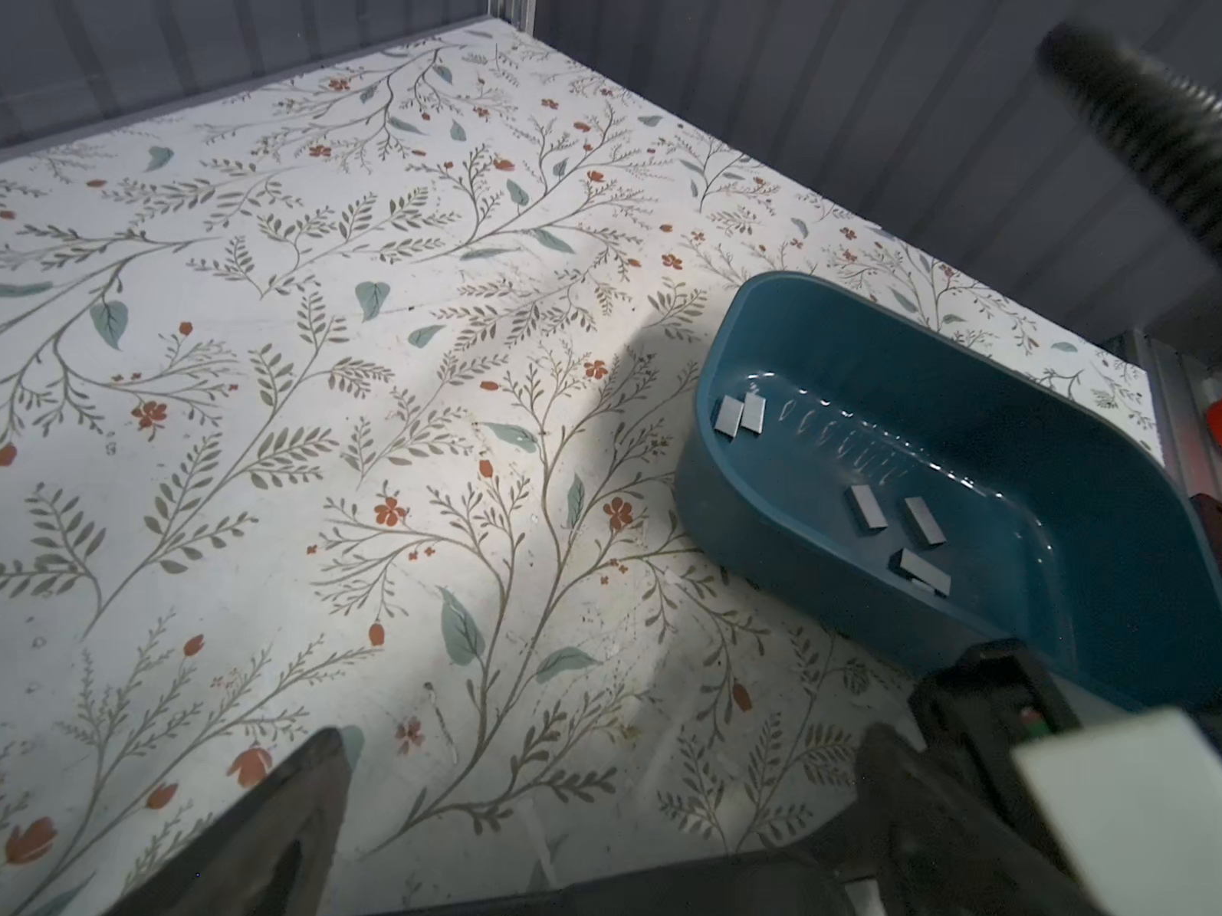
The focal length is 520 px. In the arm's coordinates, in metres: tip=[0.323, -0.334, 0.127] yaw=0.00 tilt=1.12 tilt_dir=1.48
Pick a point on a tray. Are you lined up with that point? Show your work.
Tray: pixel (740, 510)
Going straight down, the gripper lands at: (536, 817)
Gap right in the image ≈ 0.068 m
Gap up in the image ≈ 0.090 m
Image right, in the arm's axes = (cos(yaw), sin(yaw)) = (cos(0.00), sin(0.00)) = (1.000, 0.000)
Image up, in the arm's axes = (-sin(yaw), cos(yaw)) = (0.000, 1.000)
Move = gap right × image right + gap up × image up = 0.068 × (1.000, 0.000) + 0.090 × (0.000, 1.000) = (0.068, 0.090) m
New position = tip + move = (0.323, -0.334) + (0.068, 0.090) = (0.391, -0.244) m
Length of the move = √(0.068² + 0.090²) = 0.113 m
Lined up (within 0.02 m)? 0.113 ≥ 0.02, so no
